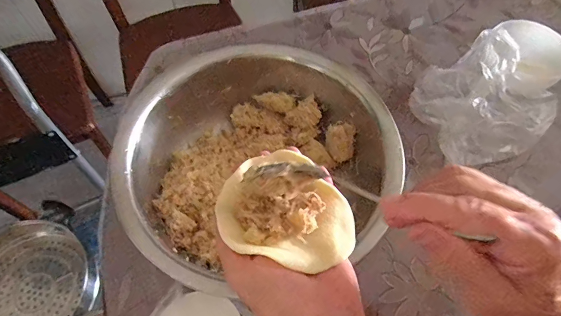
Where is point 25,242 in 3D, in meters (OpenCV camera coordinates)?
(-0.758, 0.251, 1.100)

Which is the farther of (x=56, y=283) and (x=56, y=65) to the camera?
(x=56, y=65)

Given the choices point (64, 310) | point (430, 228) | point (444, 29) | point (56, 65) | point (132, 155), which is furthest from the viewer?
point (56, 65)

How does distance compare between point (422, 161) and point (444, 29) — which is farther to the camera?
point (444, 29)

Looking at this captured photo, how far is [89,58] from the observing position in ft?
4.031

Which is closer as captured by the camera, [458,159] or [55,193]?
[458,159]

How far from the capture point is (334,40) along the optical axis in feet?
2.197

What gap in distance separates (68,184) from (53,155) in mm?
106

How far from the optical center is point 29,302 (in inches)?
39.69

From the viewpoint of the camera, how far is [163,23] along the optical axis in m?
1.228

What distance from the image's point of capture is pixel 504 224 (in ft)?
0.649

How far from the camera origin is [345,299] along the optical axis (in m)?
0.255

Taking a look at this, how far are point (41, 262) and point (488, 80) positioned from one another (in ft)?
3.956

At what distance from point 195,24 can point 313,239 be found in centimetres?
116.7

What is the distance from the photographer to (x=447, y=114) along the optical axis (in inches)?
21.09

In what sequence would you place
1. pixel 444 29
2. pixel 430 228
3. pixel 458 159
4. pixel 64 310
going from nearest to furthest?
pixel 430 228 < pixel 458 159 < pixel 444 29 < pixel 64 310

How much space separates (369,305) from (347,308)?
215 mm

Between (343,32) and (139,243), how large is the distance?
1.678ft

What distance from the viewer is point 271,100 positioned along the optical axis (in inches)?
20.40

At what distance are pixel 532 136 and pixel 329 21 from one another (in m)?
0.389

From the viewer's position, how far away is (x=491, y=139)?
546 mm

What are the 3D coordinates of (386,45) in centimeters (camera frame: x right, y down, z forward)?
(18.8, -20.1, 66.0)

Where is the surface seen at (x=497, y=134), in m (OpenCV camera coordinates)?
(0.319, -0.034, 0.543)
